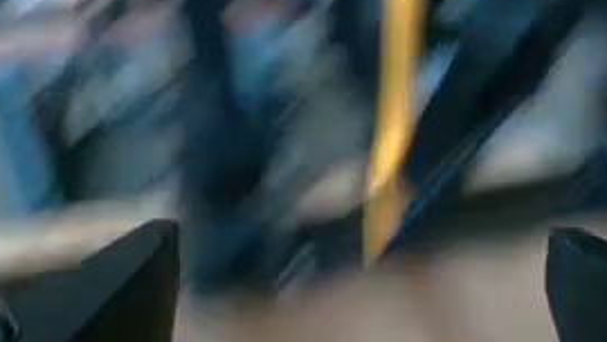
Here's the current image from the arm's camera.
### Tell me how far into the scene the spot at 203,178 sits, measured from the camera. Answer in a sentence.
The camera sees the spot at 203,178 at a depth of 60.0 cm.

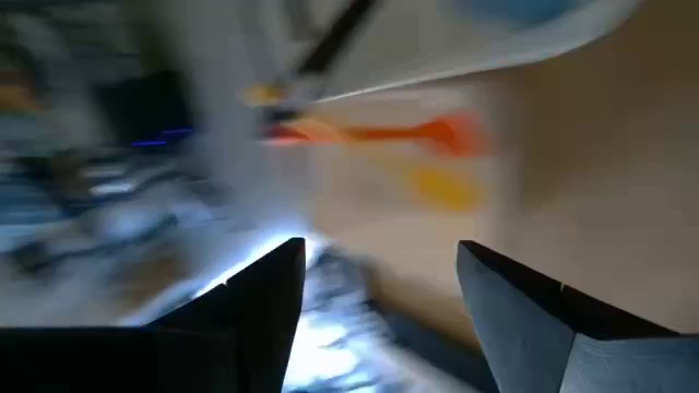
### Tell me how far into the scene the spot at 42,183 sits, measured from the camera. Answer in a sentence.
The camera sees the spot at 42,183 at a depth of 250.4 cm.

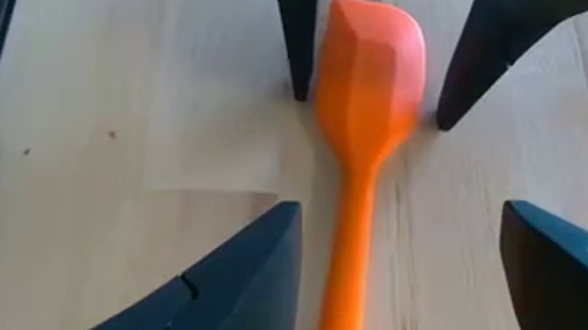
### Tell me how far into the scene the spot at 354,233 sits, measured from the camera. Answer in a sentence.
The camera sees the spot at 354,233 at a depth of 18.5 cm.

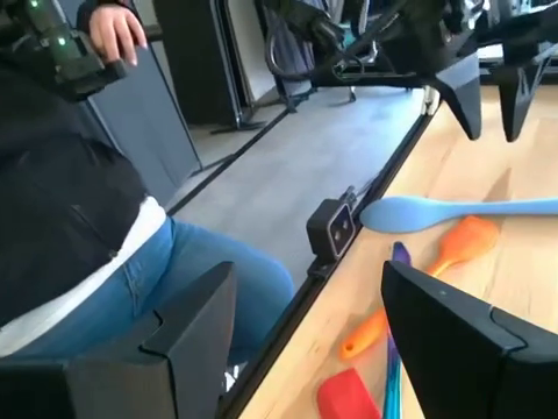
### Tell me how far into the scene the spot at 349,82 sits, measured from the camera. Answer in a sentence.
The camera sees the spot at 349,82 at a depth of 76.4 cm.

